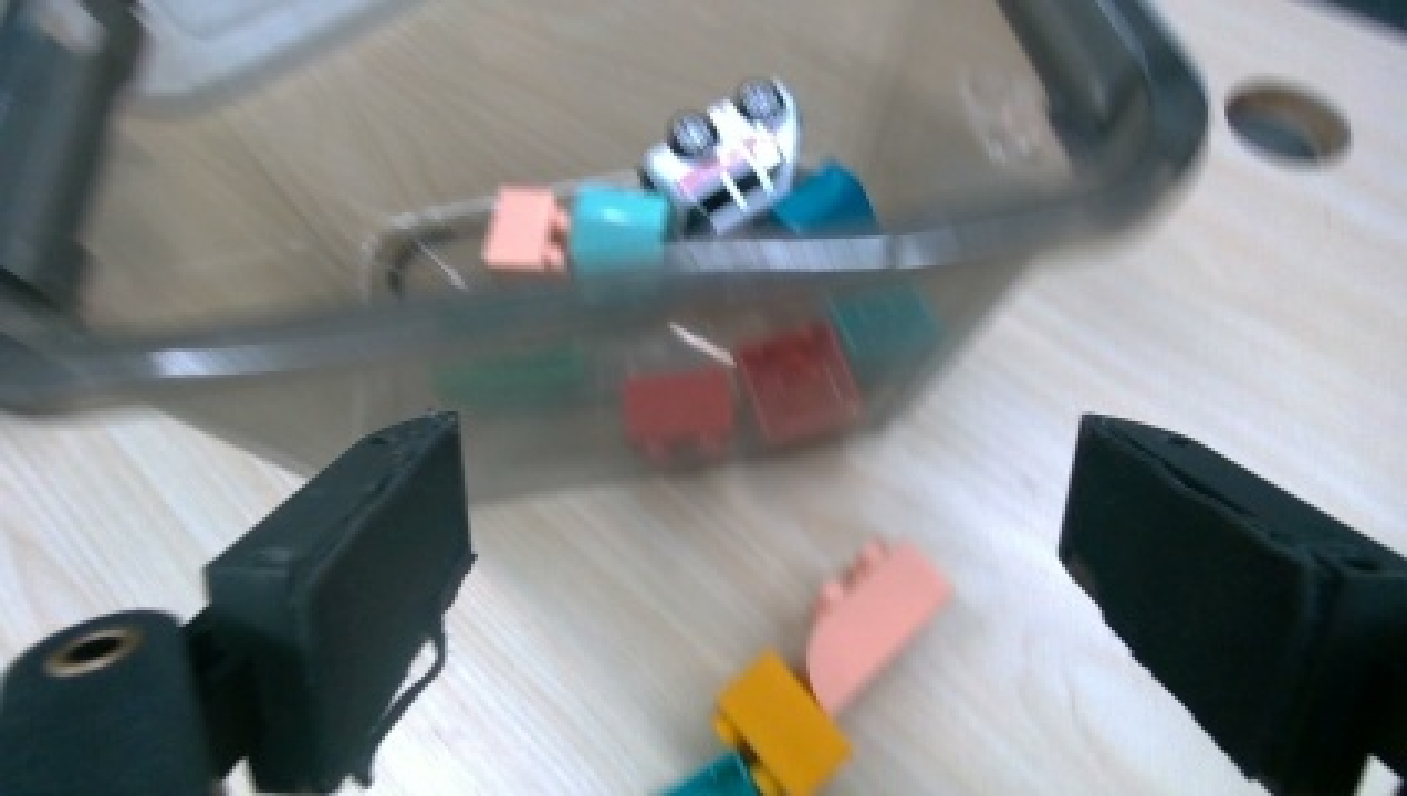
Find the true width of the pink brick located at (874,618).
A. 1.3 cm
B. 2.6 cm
B
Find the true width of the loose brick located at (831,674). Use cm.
2.6 cm
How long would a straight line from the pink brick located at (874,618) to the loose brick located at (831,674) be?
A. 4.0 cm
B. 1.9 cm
B
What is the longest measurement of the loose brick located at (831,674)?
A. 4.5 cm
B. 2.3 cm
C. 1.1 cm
A
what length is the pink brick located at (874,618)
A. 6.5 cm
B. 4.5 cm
B
